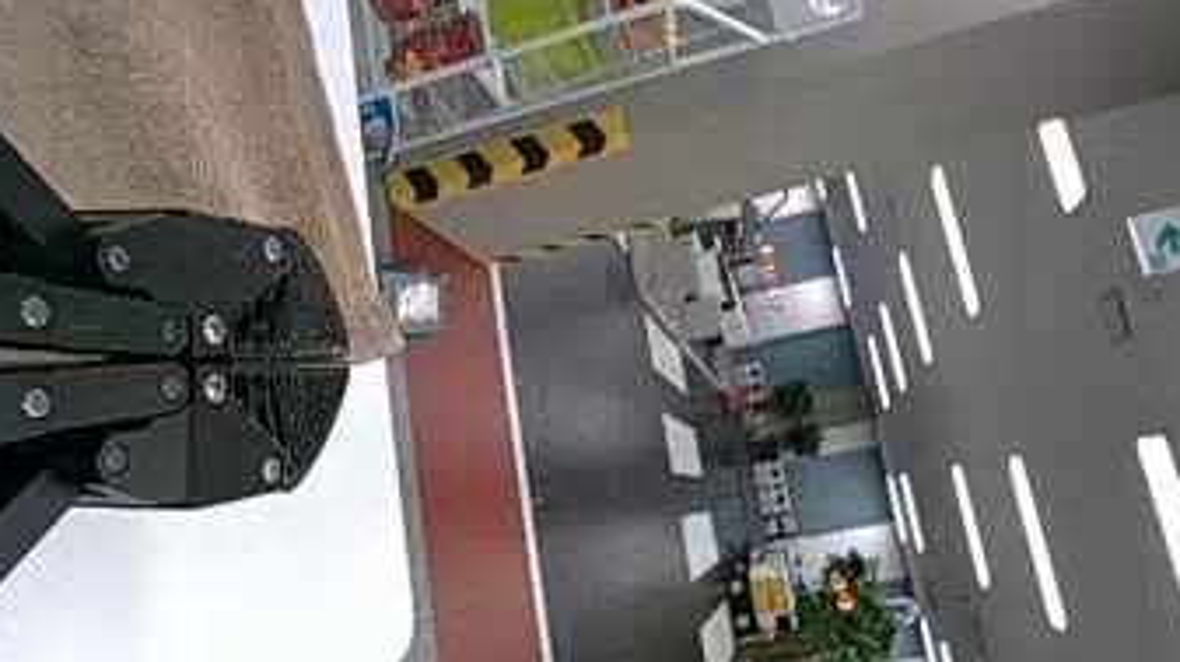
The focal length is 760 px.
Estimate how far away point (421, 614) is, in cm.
213.1
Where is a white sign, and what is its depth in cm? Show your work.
Pixel: (1171, 236)
Edge pixels: (1166, 212), (1179, 270)
Size in the image = sqrt((1179 - 1166)^2 + (270 - 212)^2) = 59 px
Real size: about 21.3 cm
Depth = focal length * real size / size in the image = 760 * 21.3 / 59 = 274.4 cm
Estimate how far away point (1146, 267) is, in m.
2.68
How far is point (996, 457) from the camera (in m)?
6.40
